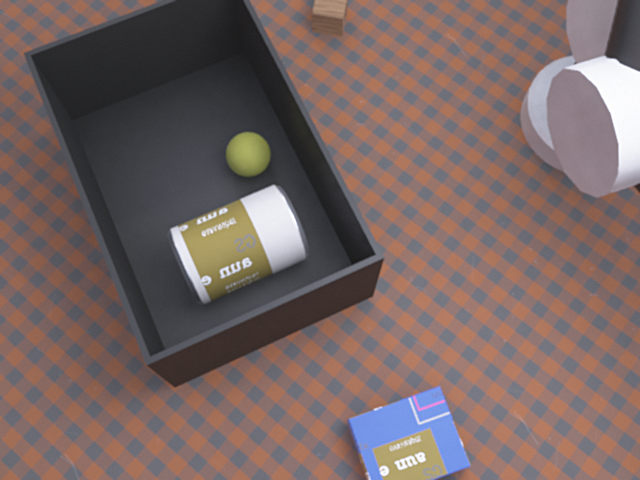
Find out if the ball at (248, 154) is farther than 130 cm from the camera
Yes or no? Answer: No
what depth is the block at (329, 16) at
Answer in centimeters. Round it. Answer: 76 cm
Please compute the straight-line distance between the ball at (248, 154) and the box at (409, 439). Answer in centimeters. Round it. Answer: 30 cm
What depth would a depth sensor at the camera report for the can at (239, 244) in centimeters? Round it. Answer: 63 cm
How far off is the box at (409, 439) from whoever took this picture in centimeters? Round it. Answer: 62 cm
